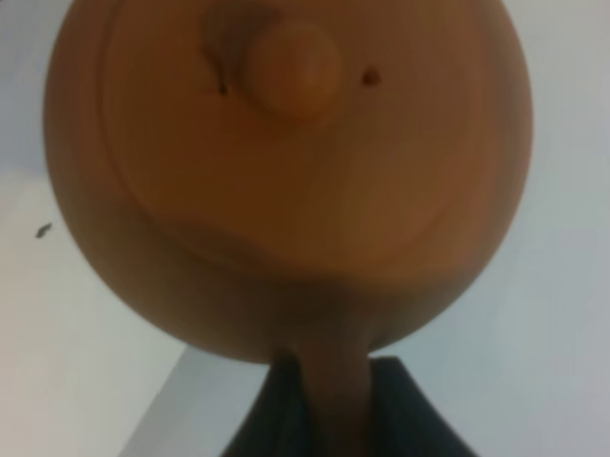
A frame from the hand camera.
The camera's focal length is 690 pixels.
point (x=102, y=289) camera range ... 341 mm
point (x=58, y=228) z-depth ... 282 mm
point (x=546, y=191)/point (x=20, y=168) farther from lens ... Point (x=546, y=191)
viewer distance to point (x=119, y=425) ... 456 mm
